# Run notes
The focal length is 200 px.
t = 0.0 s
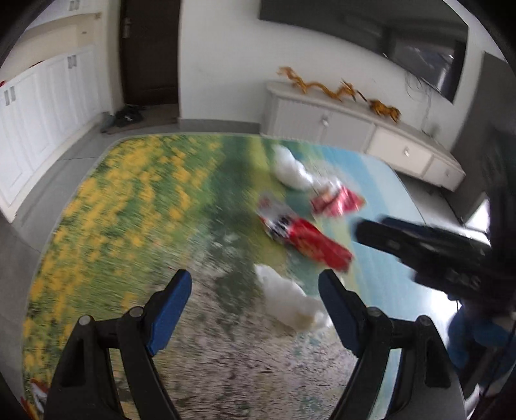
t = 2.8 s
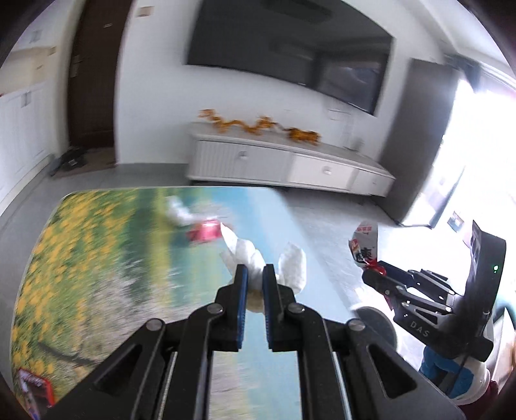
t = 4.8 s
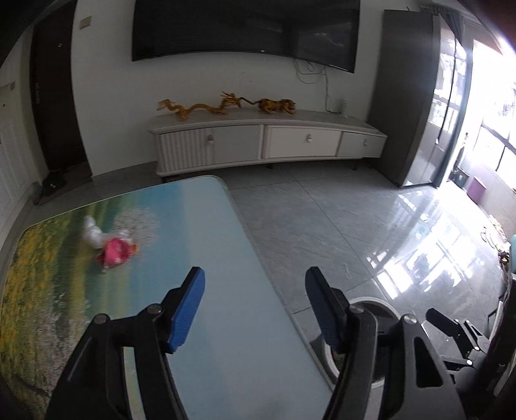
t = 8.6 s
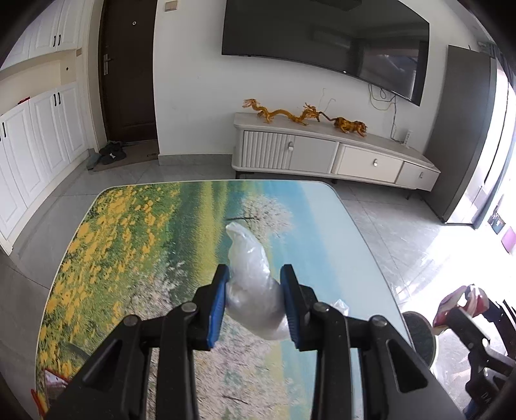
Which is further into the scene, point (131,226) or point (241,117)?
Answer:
point (241,117)
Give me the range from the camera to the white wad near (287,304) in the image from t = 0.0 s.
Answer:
approximately 14 centimetres
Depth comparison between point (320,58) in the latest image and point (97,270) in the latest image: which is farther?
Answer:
point (320,58) in the latest image
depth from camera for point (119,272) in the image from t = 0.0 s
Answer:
approximately 15 centimetres
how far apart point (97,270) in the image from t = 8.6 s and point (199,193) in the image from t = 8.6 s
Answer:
approximately 25 centimetres
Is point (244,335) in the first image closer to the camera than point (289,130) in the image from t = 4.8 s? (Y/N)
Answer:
Y
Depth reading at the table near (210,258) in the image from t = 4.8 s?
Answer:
approximately 26 centimetres
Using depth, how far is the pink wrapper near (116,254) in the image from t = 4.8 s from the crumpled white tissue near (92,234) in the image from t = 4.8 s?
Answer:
approximately 7 centimetres
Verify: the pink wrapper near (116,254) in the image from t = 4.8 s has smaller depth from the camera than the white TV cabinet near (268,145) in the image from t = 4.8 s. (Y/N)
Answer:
Y
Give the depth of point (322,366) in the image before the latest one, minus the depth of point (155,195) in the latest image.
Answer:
-22 centimetres
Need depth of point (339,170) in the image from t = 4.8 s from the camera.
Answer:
approximately 151 centimetres
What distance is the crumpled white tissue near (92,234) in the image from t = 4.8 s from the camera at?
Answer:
approximately 23 centimetres
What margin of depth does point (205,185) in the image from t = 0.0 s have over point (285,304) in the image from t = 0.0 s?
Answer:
approximately 11 centimetres
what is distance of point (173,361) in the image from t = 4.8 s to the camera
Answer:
approximately 16 centimetres
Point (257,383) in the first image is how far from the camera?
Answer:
approximately 11 centimetres
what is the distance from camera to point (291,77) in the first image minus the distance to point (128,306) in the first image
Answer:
approximately 75 centimetres
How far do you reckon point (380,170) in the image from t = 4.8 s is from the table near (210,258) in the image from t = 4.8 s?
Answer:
approximately 189 centimetres
